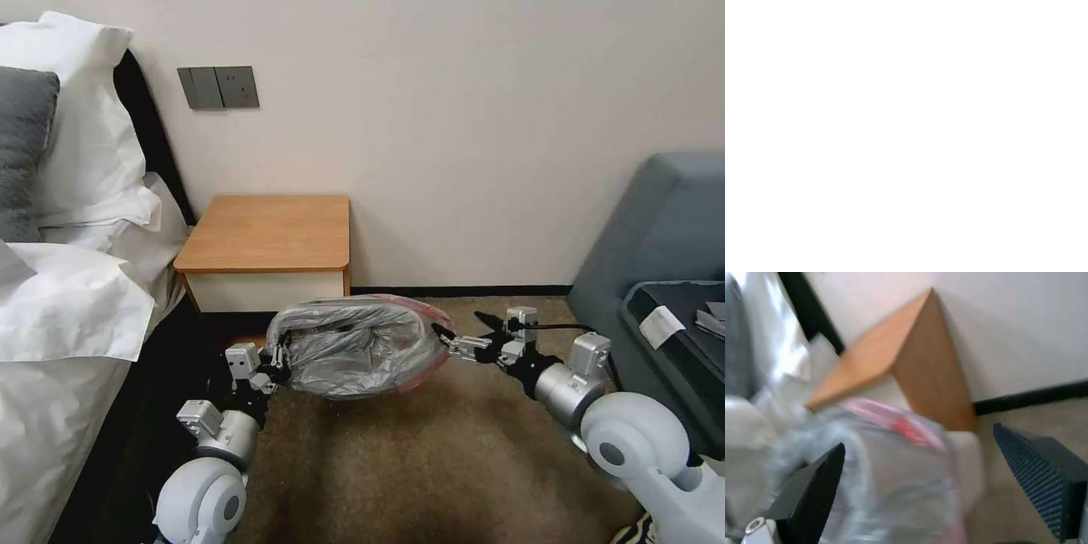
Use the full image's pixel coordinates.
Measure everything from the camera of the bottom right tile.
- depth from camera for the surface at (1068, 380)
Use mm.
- 589 millimetres
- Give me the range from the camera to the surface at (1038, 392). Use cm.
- 64.5 centimetres
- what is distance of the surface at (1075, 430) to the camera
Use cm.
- 56.3 centimetres
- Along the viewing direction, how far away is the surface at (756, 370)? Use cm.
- 68.6 centimetres
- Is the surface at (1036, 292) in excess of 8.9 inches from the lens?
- yes
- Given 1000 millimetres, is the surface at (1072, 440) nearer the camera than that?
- yes
